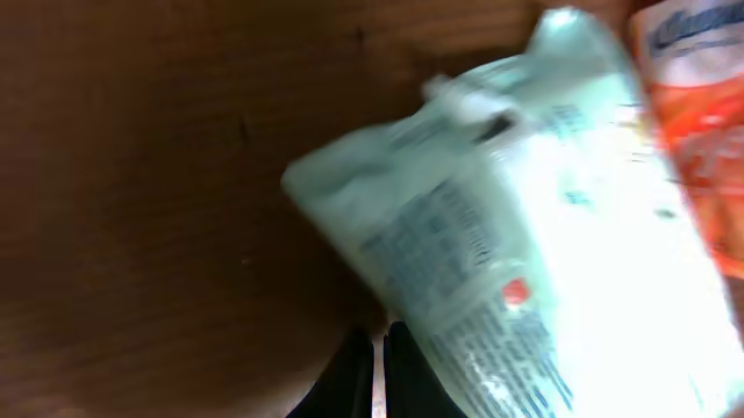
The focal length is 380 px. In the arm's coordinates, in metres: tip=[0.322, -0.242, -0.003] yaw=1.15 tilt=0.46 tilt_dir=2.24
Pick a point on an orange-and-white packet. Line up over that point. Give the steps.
Orange-and-white packet: pixel (688, 30)
Spot straight below the gripper: (365, 331)
Error right in the image ≈ 0.078 m
Error up in the image ≈ 0.079 m
Image right, in the arm's axes = (cos(yaw), sin(yaw)) = (cos(1.15), sin(1.15)) = (0.408, 0.913)
Image up, in the arm's axes = (-sin(yaw), cos(yaw)) = (-0.913, 0.408)
Move = error right · image right + error up · image up = 0.078 · (0.408, 0.913) + 0.079 · (-0.913, 0.408) = (-0.040, 0.103) m
Target = tip + move = (0.322, -0.242) + (-0.040, 0.103) = (0.282, -0.139) m
Length of the move = √((-0.040)² + 0.103²) = 0.110 m
Lined up before the move (within 0.02 m)? 0.110 ≥ 0.02, so no
